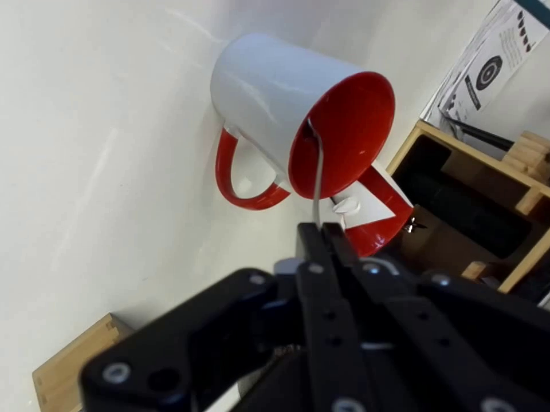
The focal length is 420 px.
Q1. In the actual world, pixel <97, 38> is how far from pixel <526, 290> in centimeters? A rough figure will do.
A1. The segment joining pixel <97, 38> and pixel <526, 290> has a length of 48 cm.

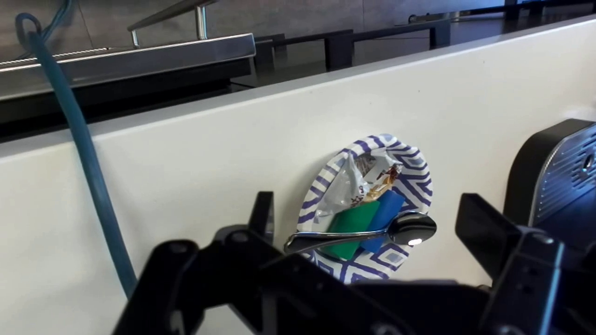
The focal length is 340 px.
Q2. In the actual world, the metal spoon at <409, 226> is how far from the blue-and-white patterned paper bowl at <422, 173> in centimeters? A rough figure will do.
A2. The segment joining the metal spoon at <409, 226> and the blue-and-white patterned paper bowl at <422, 173> has a length of 5 cm.

